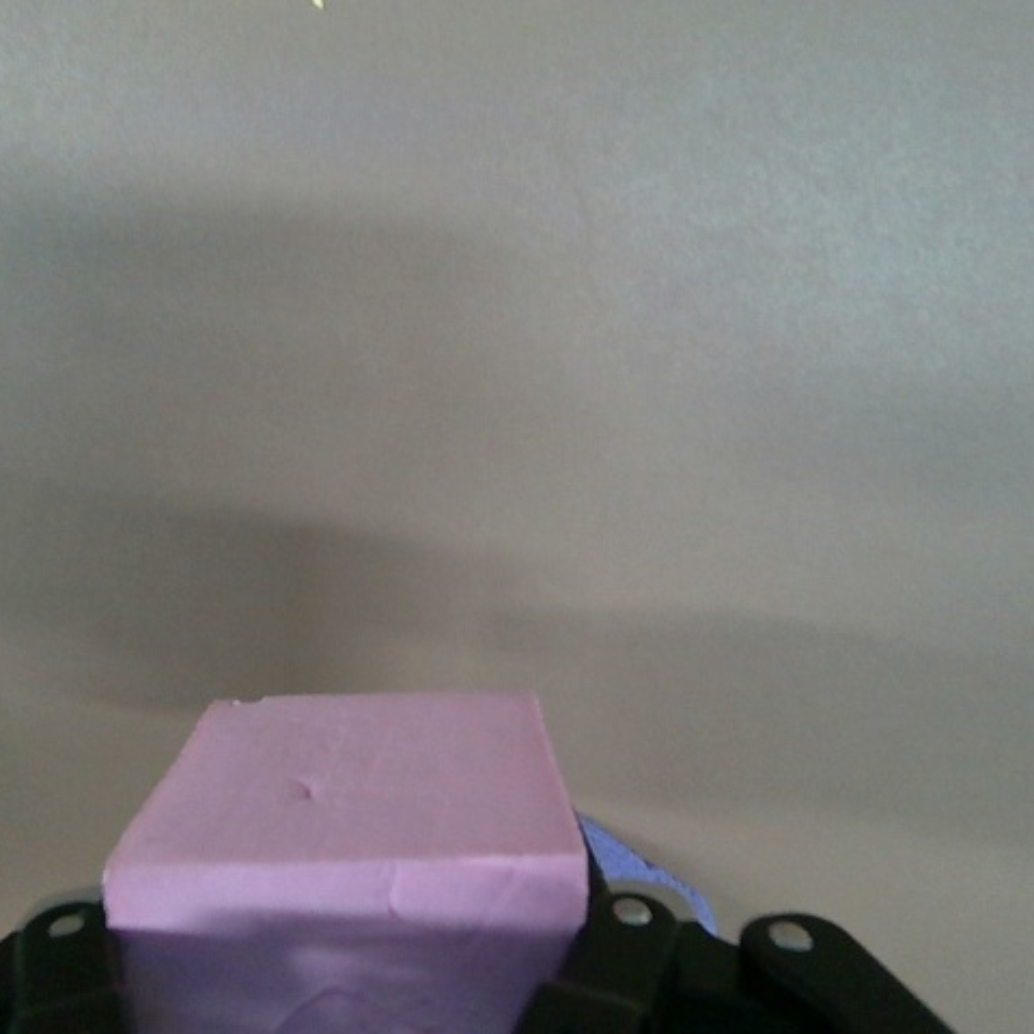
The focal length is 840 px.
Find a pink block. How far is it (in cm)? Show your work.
Location: (343, 862)
Opposite edges: (108, 863), (584, 863)
Size in the image = 584 − 108 = 476 px
Real size ≈ 6.3 cm
Distance = focal length × real size ÷ size in the image = 840 × 6.3 ÷ 476 = 11.1 cm
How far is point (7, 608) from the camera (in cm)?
27.0
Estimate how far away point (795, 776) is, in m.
0.268
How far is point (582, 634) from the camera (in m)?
0.258
